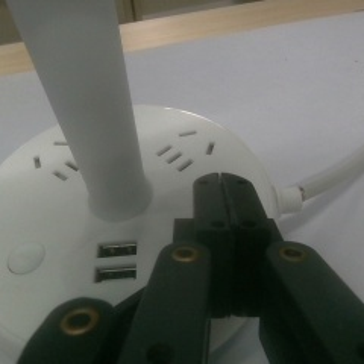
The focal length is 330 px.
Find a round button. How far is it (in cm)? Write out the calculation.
Position in the image: (24, 258)
Edge pixels: (8, 258), (43, 258)
Size in the image = 43 - 8 = 35 px
Physical size ≈ 1.2 cm
Depth = focal length × physical size / size in the image = 330 × 1.2 / 35 = 11.3 cm
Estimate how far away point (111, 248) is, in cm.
10.9
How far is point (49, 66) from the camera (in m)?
0.076
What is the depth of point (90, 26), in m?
0.071
